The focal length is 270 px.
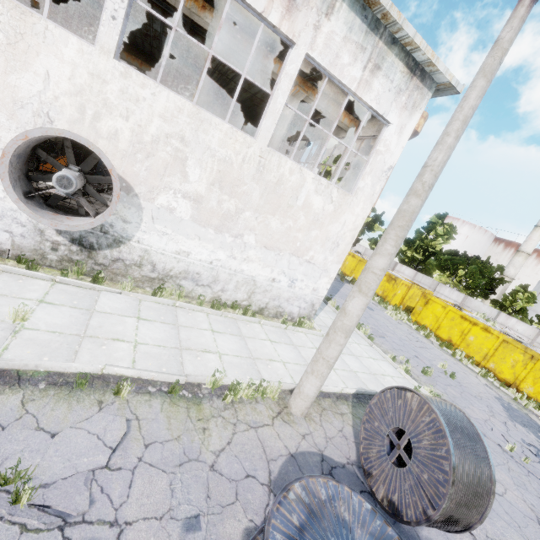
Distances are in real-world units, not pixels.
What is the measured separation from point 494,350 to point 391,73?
1747 cm

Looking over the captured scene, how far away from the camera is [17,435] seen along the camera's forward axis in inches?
135

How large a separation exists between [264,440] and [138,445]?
221 cm

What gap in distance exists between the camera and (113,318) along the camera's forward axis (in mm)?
6438

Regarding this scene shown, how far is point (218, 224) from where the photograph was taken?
8398 mm

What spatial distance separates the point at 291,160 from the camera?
859cm

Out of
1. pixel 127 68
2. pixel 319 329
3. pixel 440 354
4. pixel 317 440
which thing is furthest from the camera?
pixel 440 354

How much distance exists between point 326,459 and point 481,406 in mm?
10179

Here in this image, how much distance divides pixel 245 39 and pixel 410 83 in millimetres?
5715

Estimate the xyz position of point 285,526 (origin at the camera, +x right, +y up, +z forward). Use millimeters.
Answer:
(174, -2860, 3006)

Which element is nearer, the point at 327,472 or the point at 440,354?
the point at 327,472

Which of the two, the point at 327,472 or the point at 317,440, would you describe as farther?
the point at 317,440

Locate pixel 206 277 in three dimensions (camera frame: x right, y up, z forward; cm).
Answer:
(-211, -24, 892)

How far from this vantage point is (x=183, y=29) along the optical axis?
46.7 feet

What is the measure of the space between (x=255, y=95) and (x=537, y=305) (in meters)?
54.4

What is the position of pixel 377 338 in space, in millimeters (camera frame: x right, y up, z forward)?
(5547, -3546, 13922)

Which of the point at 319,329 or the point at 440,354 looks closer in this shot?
the point at 319,329

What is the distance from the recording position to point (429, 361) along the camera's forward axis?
1411cm

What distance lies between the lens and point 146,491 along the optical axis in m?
3.53

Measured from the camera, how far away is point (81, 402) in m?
4.24

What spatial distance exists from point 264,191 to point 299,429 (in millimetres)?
6523

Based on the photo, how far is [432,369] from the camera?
1194cm

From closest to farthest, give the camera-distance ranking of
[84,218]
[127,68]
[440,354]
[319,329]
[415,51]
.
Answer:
1. [127,68]
2. [84,218]
3. [415,51]
4. [319,329]
5. [440,354]
